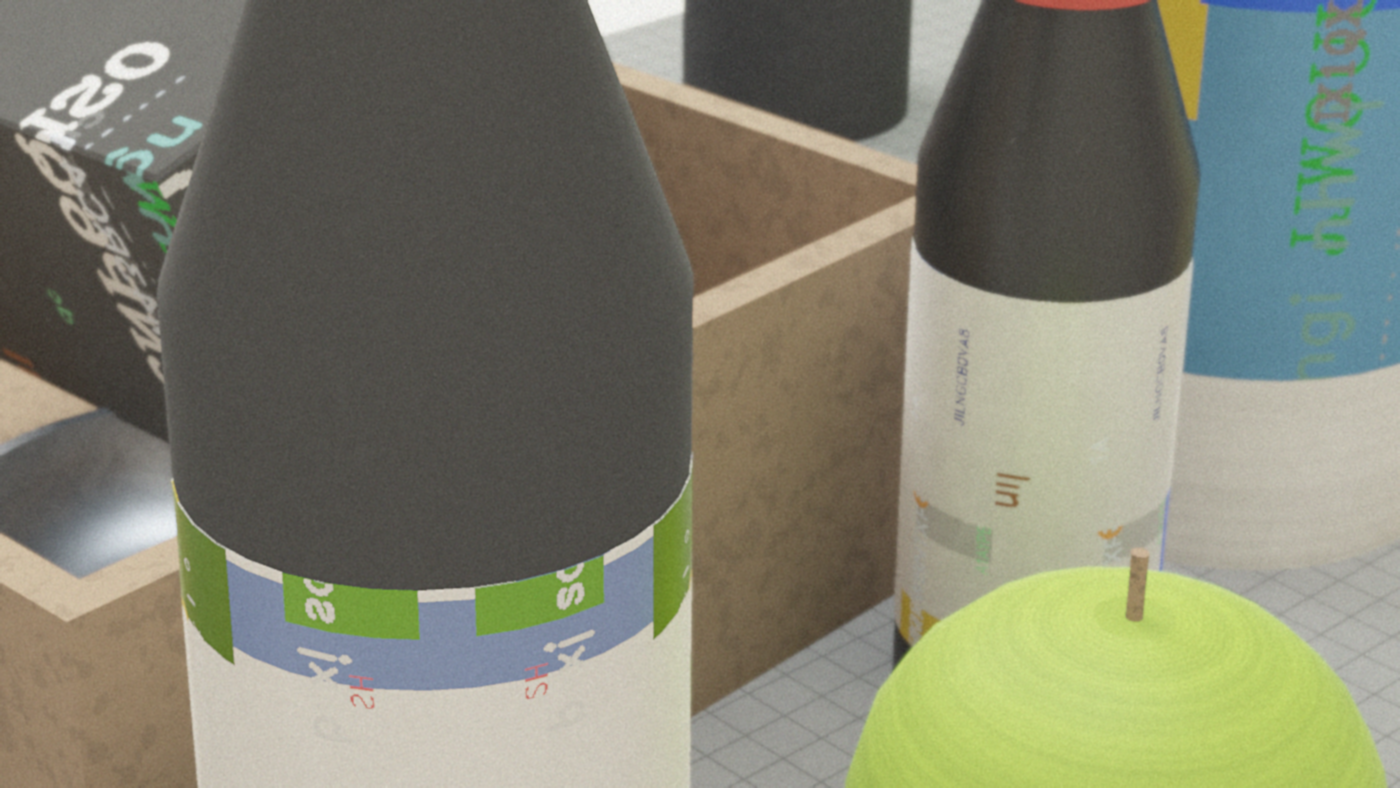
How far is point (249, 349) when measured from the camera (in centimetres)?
29.2

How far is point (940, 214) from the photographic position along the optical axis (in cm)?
43.8

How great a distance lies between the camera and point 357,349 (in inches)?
11.32

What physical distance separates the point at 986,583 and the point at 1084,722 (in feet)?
0.31

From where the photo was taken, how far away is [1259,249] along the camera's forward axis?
0.50 m

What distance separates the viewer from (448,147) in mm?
285

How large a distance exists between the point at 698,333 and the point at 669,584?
13.4cm

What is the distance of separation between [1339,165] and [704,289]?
4.98 inches

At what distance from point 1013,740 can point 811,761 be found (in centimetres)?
10.8

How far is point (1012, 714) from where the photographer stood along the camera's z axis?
369 mm

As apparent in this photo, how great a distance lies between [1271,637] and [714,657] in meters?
0.13

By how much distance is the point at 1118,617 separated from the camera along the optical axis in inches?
14.93

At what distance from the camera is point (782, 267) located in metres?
0.47

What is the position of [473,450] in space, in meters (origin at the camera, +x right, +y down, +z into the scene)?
(-0.024, 0.006, 0.292)

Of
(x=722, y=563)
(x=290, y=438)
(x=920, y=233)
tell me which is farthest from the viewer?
(x=722, y=563)

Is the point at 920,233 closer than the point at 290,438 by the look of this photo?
No

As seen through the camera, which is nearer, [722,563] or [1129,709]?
[1129,709]

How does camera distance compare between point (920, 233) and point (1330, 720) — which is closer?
point (1330, 720)

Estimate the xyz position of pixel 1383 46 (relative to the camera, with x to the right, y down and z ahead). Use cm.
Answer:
(11.8, -6.0, 48.3)

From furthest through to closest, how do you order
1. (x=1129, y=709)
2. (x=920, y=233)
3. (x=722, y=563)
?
(x=722, y=563) → (x=920, y=233) → (x=1129, y=709)

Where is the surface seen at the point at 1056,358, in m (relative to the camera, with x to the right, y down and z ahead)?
(0.056, -0.006, 0.437)

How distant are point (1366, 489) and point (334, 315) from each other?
291mm

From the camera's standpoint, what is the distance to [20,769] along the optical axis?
39.1cm
